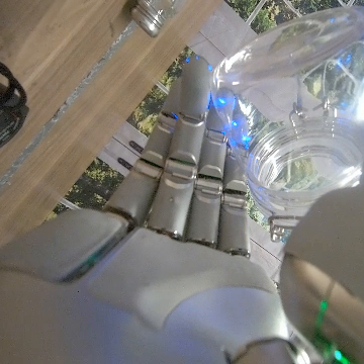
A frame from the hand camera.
1. How far into the scene is the table located at [42, 66], counting from the camera, in millimeters?
about 249 millimeters
2. The spot at [56, 118] is how far from the camera, in millimeters?
about 331 millimeters
3. Can you measure the table located at [42, 66] to the spot at [126, 27], in millimeters?
about 123 millimeters
4. Say which is more distant from the camera: the spot at [38, 68] or the spot at [126, 27].
the spot at [126, 27]
5. Is the spot at [89, 134] farther from the camera than the spot at [188, 100]? Return a boolean.
true
6. Length of the straight line joining the spot at [188, 100] and the spot at [56, 118], in millimeters?
about 271 millimeters
7. How far is the spot at [118, 159] from me, looking through this camera, in millimeters?
about 598 millimeters
8. In this picture, how far from the camera is the spot at [64, 150], in millimeters?
about 419 millimeters
